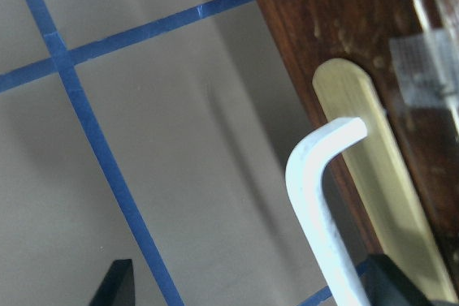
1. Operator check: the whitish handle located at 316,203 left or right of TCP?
Right.
